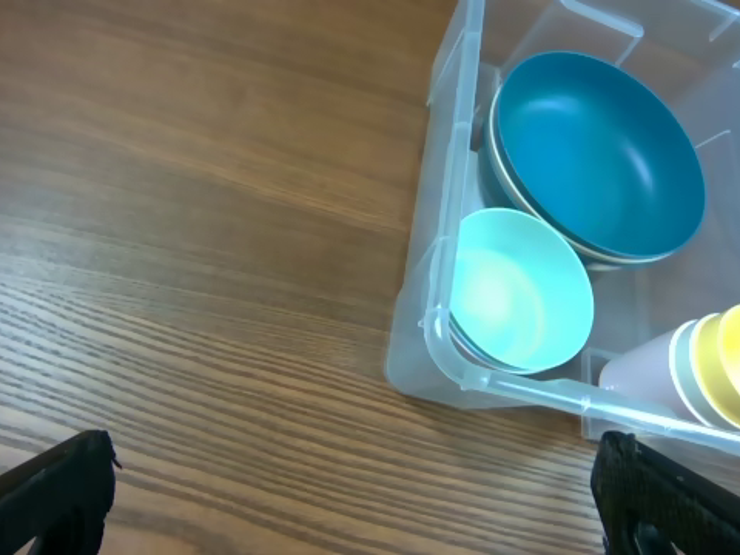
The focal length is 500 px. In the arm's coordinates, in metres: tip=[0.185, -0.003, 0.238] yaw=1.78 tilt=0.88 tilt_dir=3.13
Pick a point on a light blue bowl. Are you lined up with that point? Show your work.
Light blue bowl: pixel (521, 292)
Spot straight below the gripper: (258, 476)
Error right in the picture ≈ 0.193 m
Error up in the picture ≈ 0.137 m
Picture right, in the arm's axes = (cos(yaw), sin(yaw)) = (cos(1.78), sin(1.78)) = (-0.208, 0.978)
Picture up, in the arm's axes = (-sin(yaw), cos(yaw)) = (-0.978, -0.208)
Move = error right × picture right + error up × picture up = 0.193 × (-0.208, 0.978) + 0.137 × (-0.978, -0.208) = (-0.174, 0.160) m
New position = tip + move = (0.185, -0.003) + (-0.174, 0.160) = (0.011, 0.157) m
Length of the move = √((-0.174)² + 0.160²) = 0.236 m
Lined up (within 0.02 m)? 0.236 ≥ 0.02, so no
